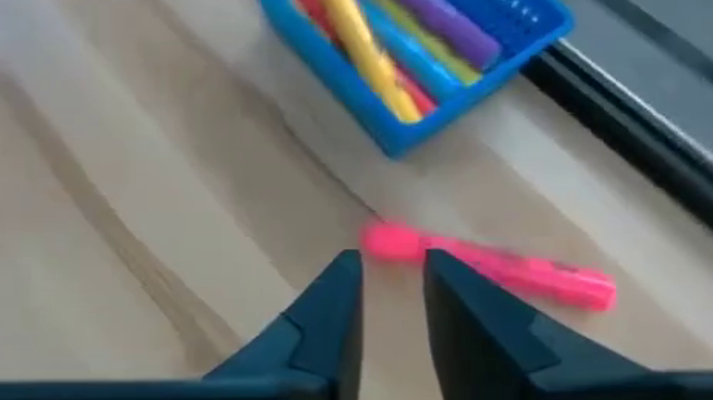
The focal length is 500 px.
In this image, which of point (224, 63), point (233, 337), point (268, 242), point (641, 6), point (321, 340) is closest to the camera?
point (321, 340)

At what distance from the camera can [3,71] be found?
290 millimetres

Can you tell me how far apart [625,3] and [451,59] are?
1.29 m

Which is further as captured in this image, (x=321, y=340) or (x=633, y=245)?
(x=633, y=245)

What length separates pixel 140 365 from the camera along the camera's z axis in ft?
0.78

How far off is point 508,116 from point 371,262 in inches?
4.79

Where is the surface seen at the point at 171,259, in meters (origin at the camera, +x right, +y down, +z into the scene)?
(-0.096, 0.031, 0.260)

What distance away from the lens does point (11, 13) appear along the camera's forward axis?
1.010ft

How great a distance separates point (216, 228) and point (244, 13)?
5.55 inches

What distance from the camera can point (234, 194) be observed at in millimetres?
276

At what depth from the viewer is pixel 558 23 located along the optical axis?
0.25 metres

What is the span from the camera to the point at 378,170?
0.935 feet

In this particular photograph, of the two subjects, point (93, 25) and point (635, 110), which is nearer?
point (635, 110)

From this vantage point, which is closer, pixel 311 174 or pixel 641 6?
pixel 311 174

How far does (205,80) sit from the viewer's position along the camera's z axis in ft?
0.96

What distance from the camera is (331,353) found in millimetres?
64

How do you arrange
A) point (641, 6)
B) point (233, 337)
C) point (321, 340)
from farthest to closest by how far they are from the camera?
point (641, 6) > point (233, 337) > point (321, 340)

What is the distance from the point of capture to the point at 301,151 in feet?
0.94

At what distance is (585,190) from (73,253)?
0.906 feet

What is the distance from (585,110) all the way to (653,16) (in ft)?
4.13

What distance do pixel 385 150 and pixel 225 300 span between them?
0.12 metres

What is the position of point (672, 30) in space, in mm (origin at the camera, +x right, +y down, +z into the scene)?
(805, -435, 1267)

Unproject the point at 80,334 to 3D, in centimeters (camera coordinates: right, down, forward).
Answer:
(-13.4, 6.5, 24.2)
